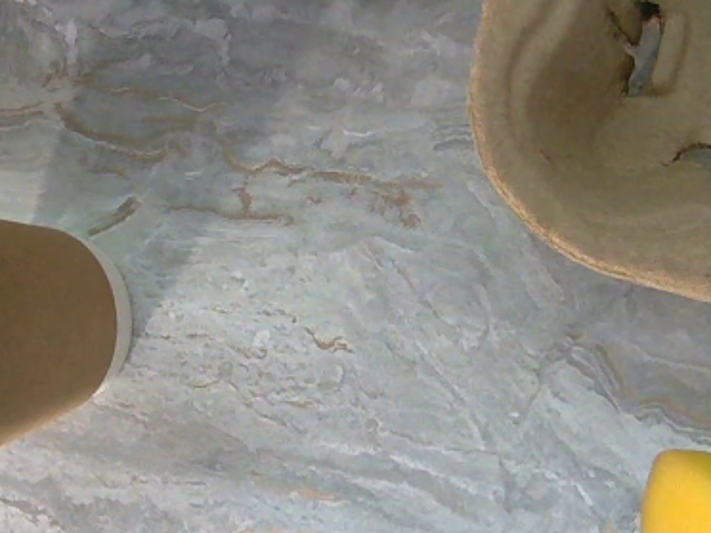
From the tips of the fingers, how far forward along the approach axis is the takeout coffee seen at [27, 323] (centimeters)? Reply in plain English.
Answer:
The remaining forward travel before the fingers are even with the takeout coffee seen at [27, 323] is 10 cm.
The gripper needs to line up with the takeout coffee seen at [27, 323]; what side-to-side move does that take (centimeters)? Reply in plain English.
Answer:
I need to move sideways to line up with the takeout coffee seen at [27, 323], and the move is 7 cm left.
